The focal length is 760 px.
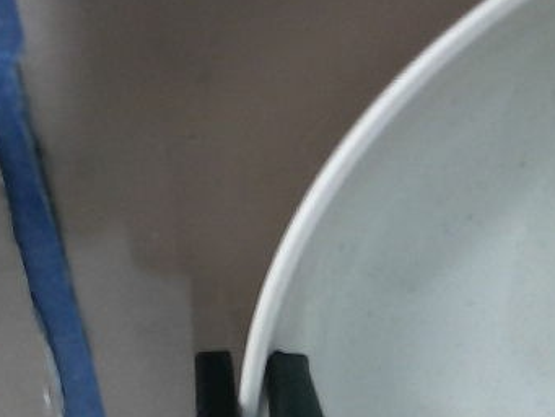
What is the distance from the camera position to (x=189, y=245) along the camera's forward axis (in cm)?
15.1

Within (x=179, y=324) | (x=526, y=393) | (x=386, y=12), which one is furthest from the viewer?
(x=526, y=393)

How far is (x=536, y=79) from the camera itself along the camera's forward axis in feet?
0.474

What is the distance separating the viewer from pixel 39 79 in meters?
0.128

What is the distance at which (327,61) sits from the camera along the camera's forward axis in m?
0.139

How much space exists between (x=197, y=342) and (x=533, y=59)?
0.283 ft

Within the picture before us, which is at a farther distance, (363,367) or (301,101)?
(363,367)

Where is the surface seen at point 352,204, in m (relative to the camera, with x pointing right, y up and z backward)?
(0.014, 0.001, -0.148)

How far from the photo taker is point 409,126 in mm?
144

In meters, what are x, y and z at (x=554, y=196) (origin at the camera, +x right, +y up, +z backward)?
(0.054, 0.002, -0.157)

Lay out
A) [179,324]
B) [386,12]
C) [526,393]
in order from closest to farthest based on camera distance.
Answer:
[386,12], [179,324], [526,393]

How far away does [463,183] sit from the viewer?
15.2cm

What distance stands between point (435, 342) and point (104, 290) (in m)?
0.073

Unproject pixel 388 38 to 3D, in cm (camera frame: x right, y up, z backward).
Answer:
(2.0, 3.1, -14.0)

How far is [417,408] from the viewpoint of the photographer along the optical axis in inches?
6.97

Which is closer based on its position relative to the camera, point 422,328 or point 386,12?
point 386,12

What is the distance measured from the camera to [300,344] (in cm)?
15.8

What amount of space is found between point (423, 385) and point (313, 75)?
7.7 cm

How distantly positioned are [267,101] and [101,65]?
0.031 metres

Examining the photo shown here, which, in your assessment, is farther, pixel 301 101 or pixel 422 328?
pixel 422 328

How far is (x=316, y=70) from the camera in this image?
0.140 meters

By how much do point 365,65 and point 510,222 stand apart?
0.148 ft

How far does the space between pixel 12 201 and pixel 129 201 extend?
0.022m
